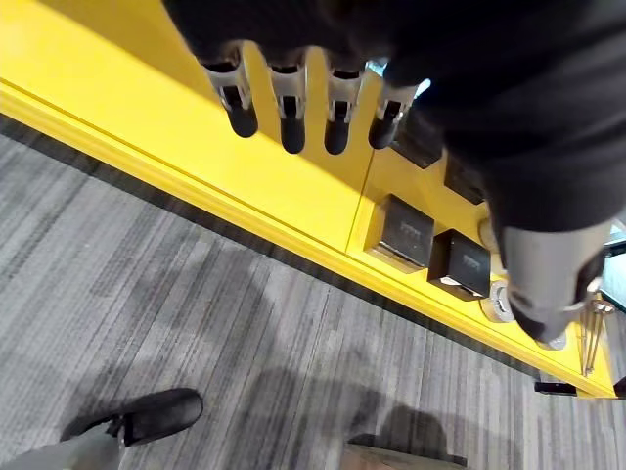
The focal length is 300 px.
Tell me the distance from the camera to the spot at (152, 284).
60.3 cm
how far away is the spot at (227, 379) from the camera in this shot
61.9 cm
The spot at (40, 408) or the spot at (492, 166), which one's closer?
The spot at (492, 166)
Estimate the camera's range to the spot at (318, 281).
76.7 cm
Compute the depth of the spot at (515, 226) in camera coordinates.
7.3 cm
